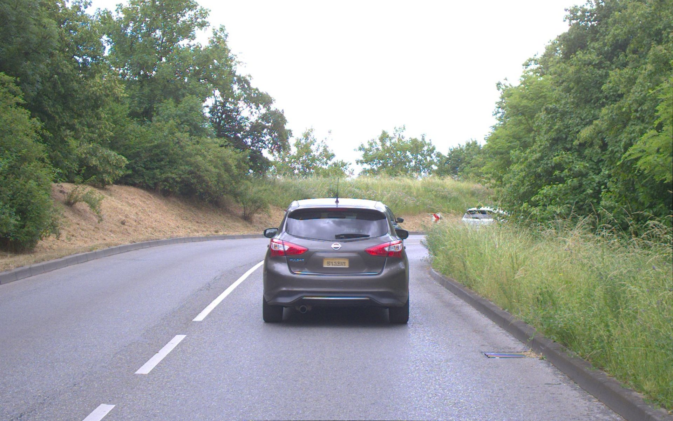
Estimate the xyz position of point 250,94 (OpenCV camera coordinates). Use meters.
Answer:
(-3.82, -5.08, 55.02)

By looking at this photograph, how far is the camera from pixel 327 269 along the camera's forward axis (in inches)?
537

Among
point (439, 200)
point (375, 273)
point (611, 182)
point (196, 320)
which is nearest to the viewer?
point (375, 273)

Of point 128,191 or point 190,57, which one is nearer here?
point 128,191

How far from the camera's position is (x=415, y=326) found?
14089 mm

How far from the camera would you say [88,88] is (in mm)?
36412

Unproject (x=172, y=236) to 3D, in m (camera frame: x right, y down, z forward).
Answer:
(-4.95, 0.93, 36.77)

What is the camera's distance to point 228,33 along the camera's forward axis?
5469 cm

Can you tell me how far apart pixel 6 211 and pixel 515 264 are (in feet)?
42.1

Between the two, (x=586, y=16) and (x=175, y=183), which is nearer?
(x=586, y=16)

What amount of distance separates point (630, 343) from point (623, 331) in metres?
0.41

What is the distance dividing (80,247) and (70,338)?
49.4ft

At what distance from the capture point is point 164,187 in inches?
1899

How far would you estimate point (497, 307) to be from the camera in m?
15.8

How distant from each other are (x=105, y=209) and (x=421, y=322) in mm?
24343

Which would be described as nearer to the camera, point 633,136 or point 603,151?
point 633,136

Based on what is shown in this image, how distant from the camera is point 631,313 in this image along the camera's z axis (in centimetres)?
945

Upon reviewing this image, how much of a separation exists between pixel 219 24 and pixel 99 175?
52.5ft

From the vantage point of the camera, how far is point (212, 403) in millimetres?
8979

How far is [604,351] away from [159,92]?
44.6 metres

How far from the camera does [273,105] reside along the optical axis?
6142 cm

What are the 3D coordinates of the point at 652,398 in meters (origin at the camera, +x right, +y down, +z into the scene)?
(2.19, 1.32, 8.28)

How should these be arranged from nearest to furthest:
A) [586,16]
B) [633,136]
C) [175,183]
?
1. [633,136]
2. [586,16]
3. [175,183]
